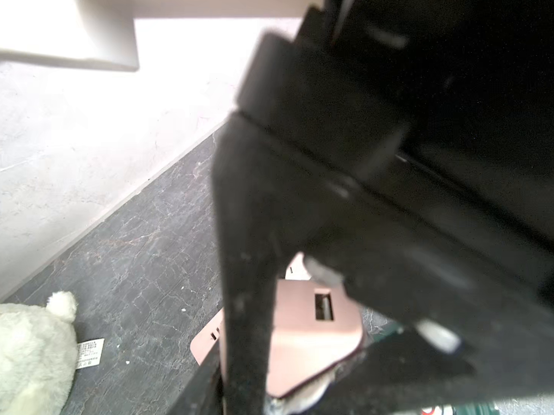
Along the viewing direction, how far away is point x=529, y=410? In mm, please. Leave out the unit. 196
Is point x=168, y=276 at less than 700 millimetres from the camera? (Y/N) Y
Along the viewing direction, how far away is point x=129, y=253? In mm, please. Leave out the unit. 382
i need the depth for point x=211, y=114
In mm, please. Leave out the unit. 516
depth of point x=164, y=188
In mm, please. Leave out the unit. 436
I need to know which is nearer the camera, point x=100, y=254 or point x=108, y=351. point x=108, y=351
